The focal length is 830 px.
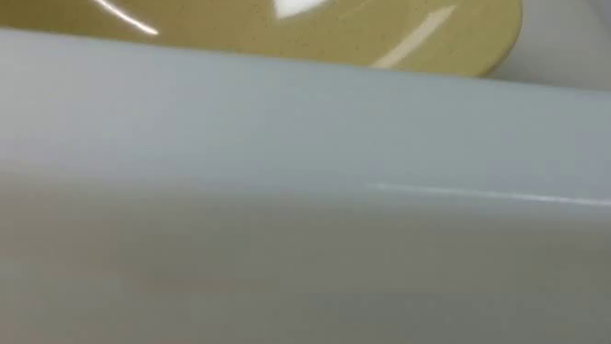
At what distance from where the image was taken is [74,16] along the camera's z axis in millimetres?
345

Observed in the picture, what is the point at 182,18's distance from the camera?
371 millimetres

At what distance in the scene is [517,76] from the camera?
43.8cm

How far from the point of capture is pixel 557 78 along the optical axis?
0.443m

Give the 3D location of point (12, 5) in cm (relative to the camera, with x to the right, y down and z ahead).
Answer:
(-10.9, -6.2, 32.4)

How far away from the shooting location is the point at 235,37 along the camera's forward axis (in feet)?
1.226

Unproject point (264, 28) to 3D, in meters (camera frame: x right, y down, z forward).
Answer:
(-0.018, -0.065, 0.376)

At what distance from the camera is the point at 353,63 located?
355 millimetres

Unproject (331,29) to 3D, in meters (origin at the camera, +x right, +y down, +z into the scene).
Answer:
(0.012, -0.063, 0.370)

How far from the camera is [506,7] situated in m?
0.299

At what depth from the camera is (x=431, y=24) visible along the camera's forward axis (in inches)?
13.28

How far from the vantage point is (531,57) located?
0.454m
